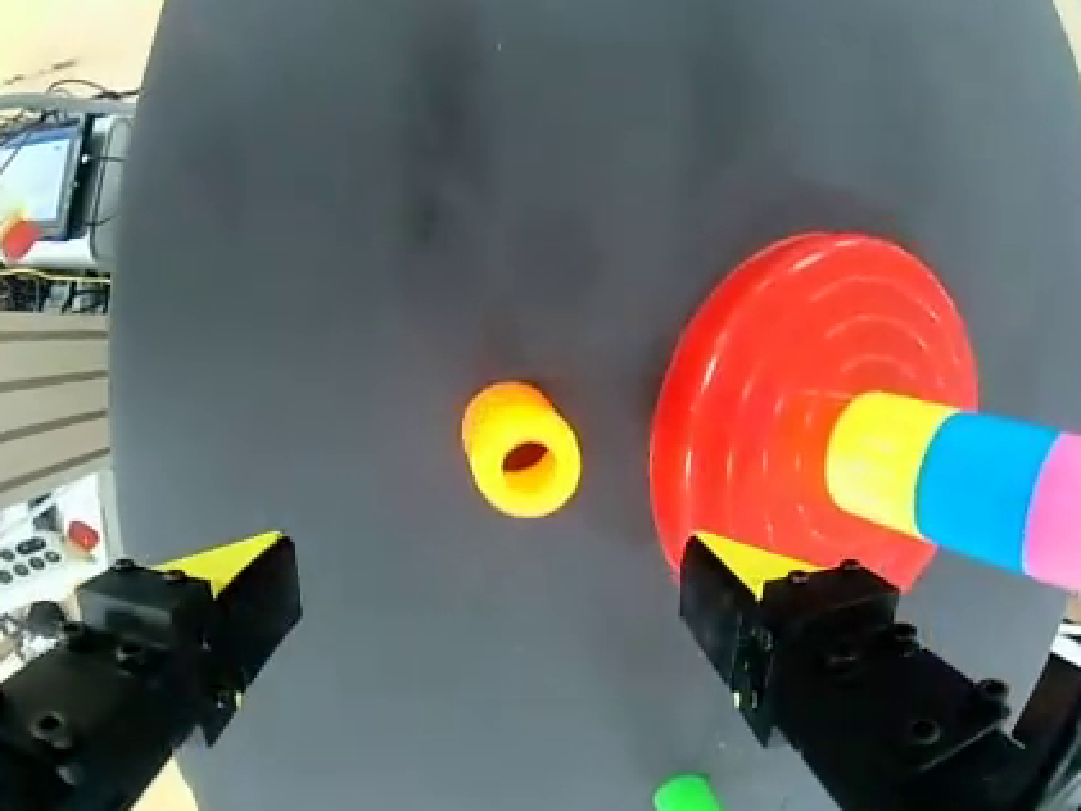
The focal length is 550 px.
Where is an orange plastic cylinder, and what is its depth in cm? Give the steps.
Pixel: (522, 447)
Edge pixels: (472, 473), (569, 425)
Apparent size = √((569 − 472)² + (473 − 425)²) = 108 px
True size ≈ 2.7 cm
Distance = focal length × true size ÷ apparent size = 550 × 2.7 ÷ 108 = 13.8 cm
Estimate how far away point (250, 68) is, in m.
0.171
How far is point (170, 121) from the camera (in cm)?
16.9
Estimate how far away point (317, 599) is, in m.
0.183
